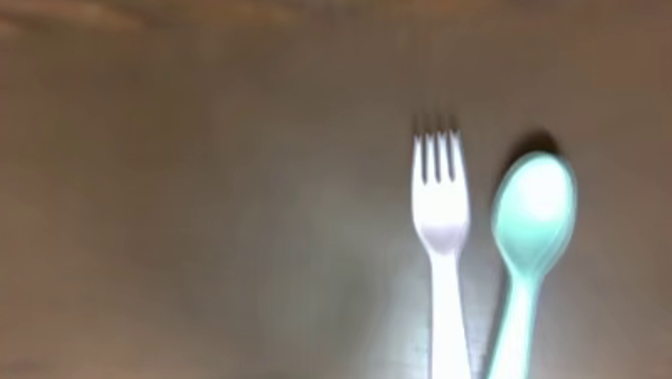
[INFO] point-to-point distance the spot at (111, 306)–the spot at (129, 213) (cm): 6
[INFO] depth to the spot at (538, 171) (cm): 24
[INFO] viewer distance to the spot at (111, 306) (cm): 29
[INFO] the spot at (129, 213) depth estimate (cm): 27
